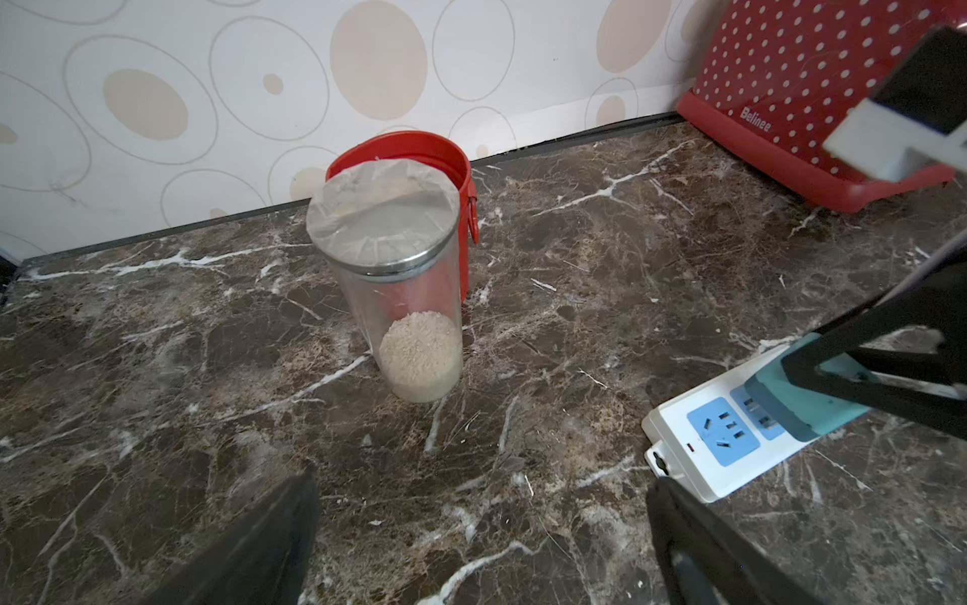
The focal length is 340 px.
the white power strip separation from fingertips (centimeters): 20
